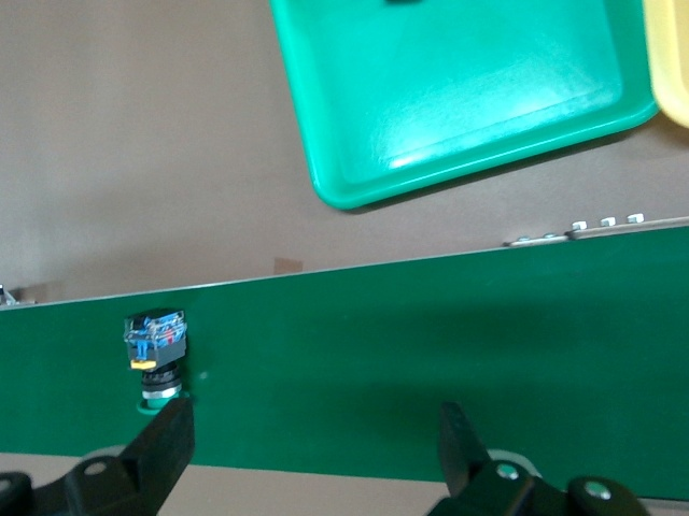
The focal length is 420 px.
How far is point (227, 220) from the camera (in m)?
0.40
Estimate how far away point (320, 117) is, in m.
0.35
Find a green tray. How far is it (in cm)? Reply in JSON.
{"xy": [417, 94], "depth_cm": 33.1}
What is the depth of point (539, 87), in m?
0.30
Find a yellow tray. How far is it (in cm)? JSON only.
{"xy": [663, 81], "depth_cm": 25.2}
